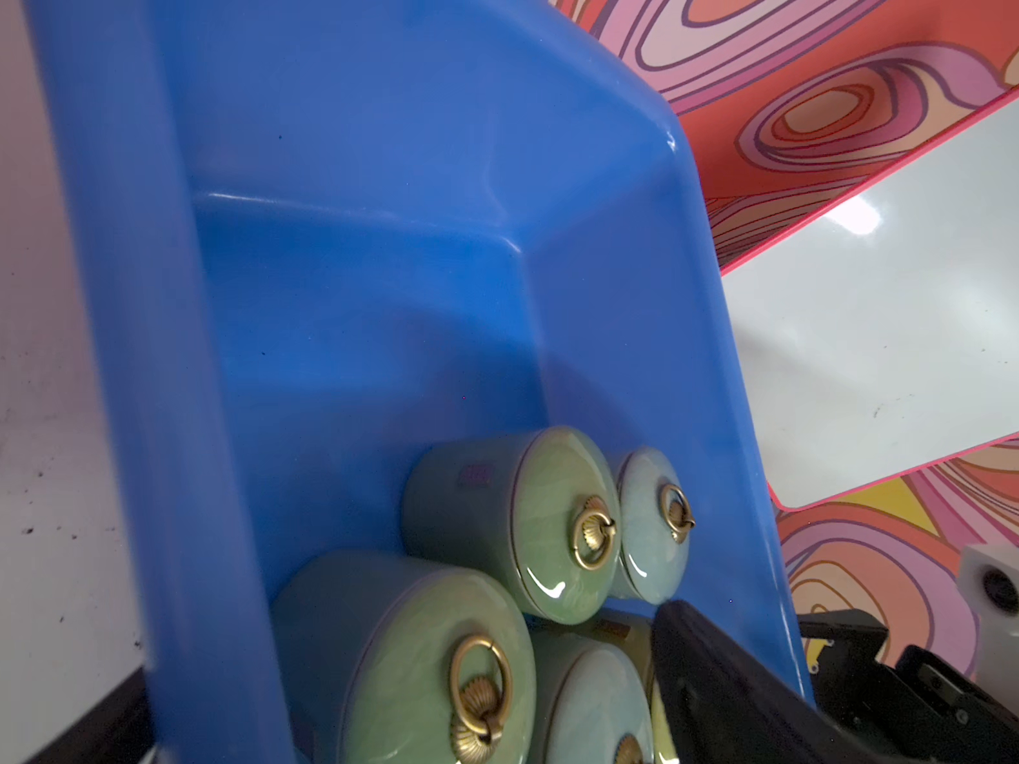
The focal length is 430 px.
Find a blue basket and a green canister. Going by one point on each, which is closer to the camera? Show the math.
Blue basket: at (386, 197), depth ~ 23.2 cm
Green canister: at (511, 509), depth ~ 17.3 cm
Compare the depths: 17.3 < 23.2
Closer: green canister
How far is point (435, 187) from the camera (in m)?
0.24
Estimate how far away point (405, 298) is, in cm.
25.2
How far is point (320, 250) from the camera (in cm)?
21.8
